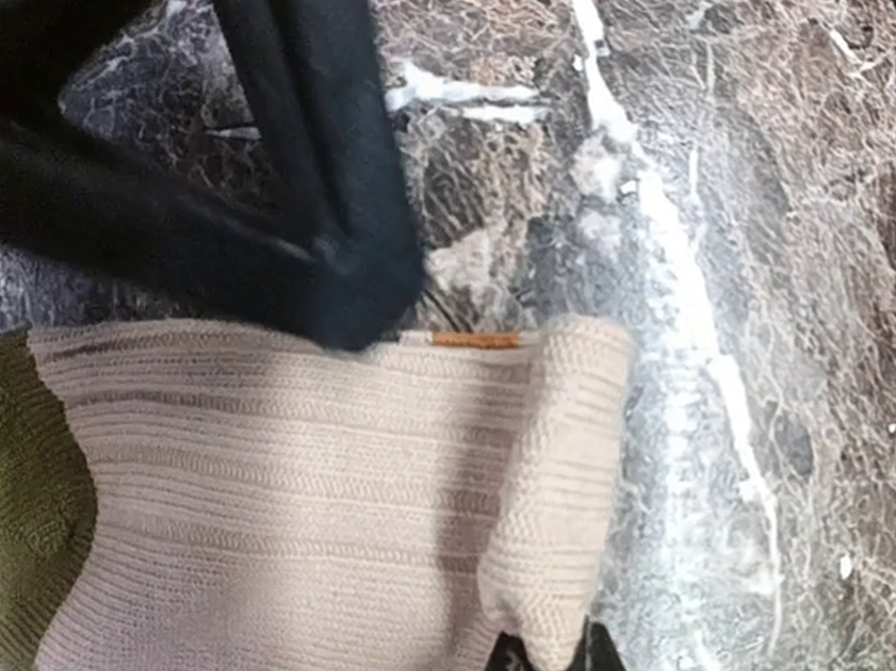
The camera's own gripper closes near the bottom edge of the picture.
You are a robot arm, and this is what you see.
<question>how far left or right do the fingers have to go to be in line with the tan ribbed sock at column 325, row 529
(A) left 4 cm
(B) right 4 cm</question>
<answer>A</answer>
<question>In the robot's wrist image, does the tool tip move up or down to aim at the tan ribbed sock at column 325, row 529?
(A) up
(B) down</question>
<answer>A</answer>
<question>the depth at the tan ribbed sock at column 325, row 529?
(A) 10 cm
(B) 20 cm
(C) 7 cm
(D) 14 cm</question>
<answer>A</answer>
